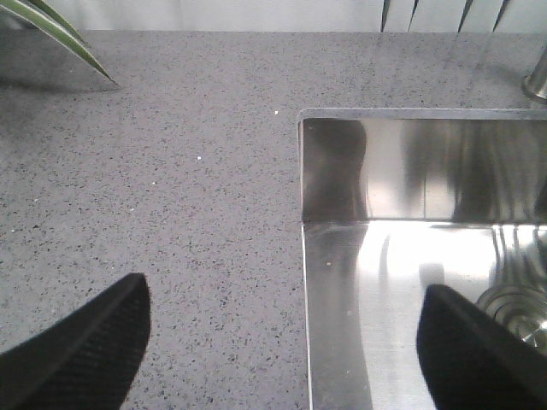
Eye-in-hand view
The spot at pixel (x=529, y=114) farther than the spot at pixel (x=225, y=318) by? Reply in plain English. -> I'd say 163 mm.
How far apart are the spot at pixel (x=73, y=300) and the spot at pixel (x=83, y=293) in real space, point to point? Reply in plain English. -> Best guess: 8 mm.
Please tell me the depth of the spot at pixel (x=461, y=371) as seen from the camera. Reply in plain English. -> The camera is 91 mm from the spot at pixel (x=461, y=371).
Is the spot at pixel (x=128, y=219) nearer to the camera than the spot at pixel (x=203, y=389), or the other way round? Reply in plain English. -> The spot at pixel (x=203, y=389) is the nearer one.
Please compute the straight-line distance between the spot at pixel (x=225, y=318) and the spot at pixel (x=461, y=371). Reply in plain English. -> Around 243 mm.
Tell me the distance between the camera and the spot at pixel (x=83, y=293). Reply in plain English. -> Around 328 mm.
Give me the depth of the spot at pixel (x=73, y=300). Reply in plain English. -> Maybe 324 mm.
